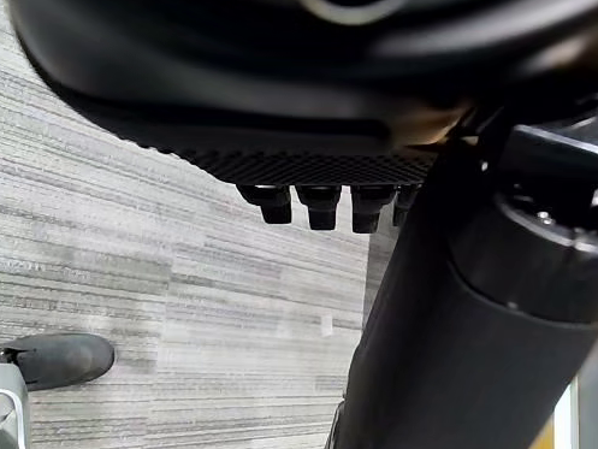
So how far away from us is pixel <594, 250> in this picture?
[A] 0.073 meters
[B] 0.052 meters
[B] 0.052 meters
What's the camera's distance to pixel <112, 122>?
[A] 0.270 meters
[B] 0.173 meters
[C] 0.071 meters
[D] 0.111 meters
[C] 0.071 meters
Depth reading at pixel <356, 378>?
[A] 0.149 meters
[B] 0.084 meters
[B] 0.084 meters
